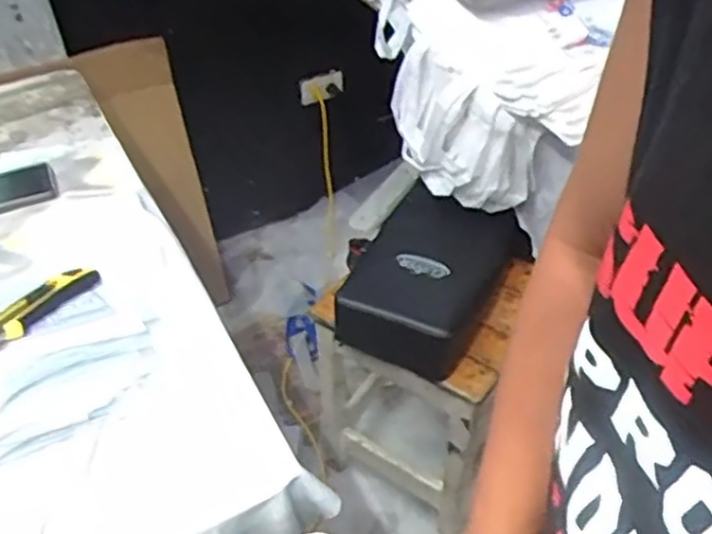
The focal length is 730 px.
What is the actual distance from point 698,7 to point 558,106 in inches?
29.75

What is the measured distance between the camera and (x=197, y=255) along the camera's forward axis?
6.263 feet

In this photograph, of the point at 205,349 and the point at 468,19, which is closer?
the point at 205,349

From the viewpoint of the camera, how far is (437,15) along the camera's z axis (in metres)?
1.146

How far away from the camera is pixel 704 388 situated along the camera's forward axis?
227 millimetres

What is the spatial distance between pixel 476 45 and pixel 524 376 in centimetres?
76.5

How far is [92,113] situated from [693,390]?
3.307ft

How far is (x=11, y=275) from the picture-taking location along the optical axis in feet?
2.704

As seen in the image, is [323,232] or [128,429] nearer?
[128,429]

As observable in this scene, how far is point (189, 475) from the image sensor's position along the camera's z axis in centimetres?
63.0

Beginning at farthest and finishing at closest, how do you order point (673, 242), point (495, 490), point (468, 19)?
point (468, 19), point (495, 490), point (673, 242)

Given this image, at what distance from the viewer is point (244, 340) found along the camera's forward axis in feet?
5.872

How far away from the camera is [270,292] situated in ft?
6.172

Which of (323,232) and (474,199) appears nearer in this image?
(474,199)

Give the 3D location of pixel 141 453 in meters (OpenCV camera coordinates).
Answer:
(-0.191, 0.165, 0.642)

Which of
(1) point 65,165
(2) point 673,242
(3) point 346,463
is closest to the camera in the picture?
(2) point 673,242

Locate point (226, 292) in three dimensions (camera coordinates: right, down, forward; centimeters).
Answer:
(-33.4, 6.5, 187.1)

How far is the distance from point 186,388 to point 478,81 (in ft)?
2.030

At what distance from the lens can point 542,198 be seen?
43.31 inches

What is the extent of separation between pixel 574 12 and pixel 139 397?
88.2 cm

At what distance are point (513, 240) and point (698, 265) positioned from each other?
38.87 inches

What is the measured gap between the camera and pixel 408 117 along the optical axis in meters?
1.187

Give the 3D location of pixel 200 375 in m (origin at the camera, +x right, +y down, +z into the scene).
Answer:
(-0.152, 0.106, 0.706)
